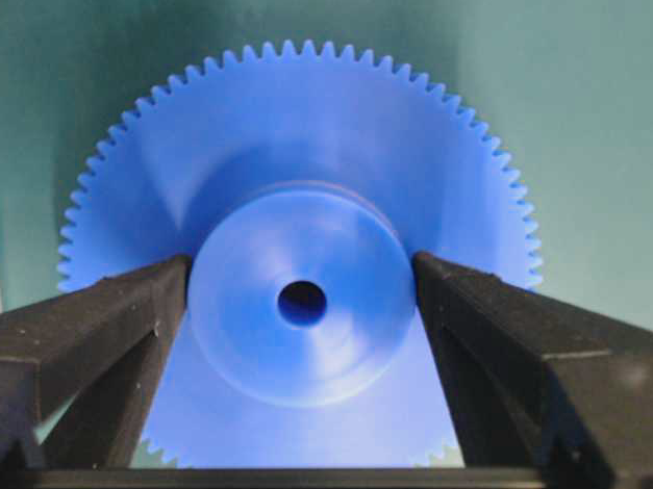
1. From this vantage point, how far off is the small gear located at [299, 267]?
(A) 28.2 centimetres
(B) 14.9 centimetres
(B)
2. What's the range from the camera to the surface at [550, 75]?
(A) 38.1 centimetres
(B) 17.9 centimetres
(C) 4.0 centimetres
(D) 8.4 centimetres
(B)
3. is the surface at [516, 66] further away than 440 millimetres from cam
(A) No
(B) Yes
(A)
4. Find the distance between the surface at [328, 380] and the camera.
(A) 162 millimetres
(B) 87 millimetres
(A)
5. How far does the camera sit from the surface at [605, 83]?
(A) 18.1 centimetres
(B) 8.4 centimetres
(A)
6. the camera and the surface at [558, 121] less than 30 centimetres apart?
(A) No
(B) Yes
(B)
